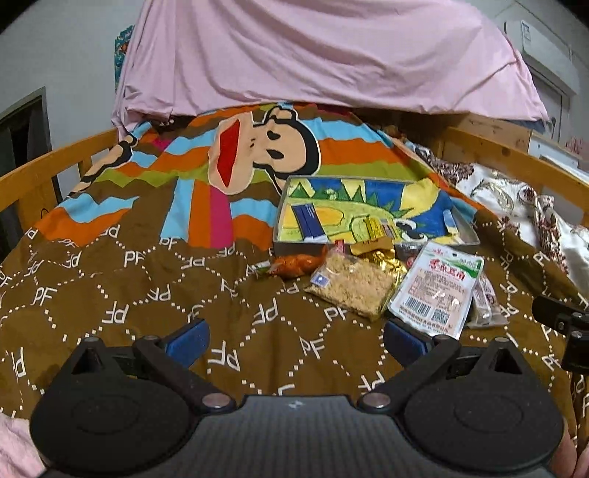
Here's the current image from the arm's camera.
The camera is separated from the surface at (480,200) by 51.0 cm.
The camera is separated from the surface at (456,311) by 29.5 cm.
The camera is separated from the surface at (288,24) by 65.9 cm.
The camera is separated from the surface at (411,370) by 7.3 cm.
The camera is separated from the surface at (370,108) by 79.9 cm.
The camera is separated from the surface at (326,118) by 73.3 cm.
